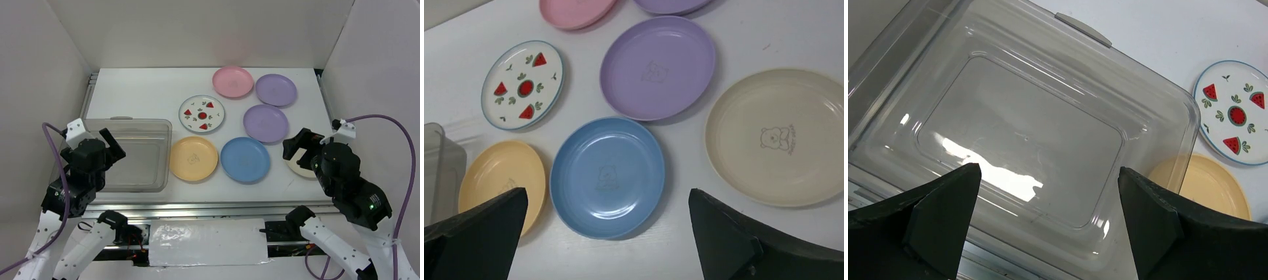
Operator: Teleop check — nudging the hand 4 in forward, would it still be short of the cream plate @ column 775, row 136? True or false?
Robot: true
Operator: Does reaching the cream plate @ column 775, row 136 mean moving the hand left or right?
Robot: right
